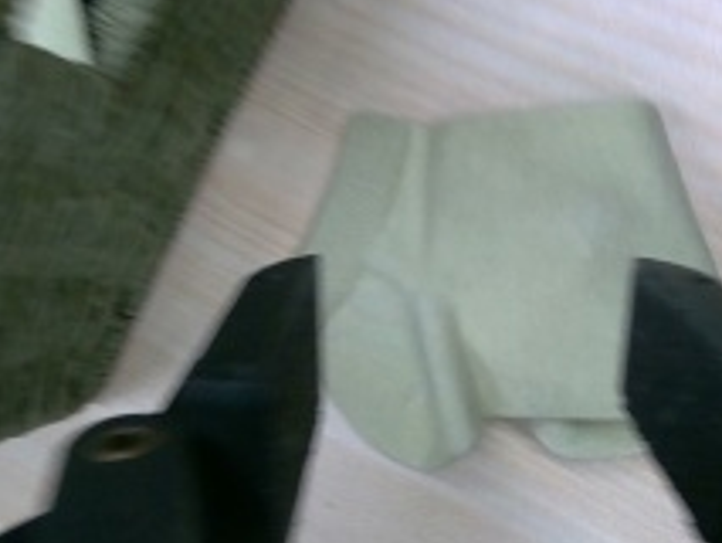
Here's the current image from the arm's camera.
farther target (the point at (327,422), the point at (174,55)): point at (327,422)
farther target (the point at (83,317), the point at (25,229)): point at (83,317)
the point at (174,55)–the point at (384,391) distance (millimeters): 105
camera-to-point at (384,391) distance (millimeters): 210
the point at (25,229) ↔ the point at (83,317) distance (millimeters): 48
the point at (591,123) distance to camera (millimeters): 194
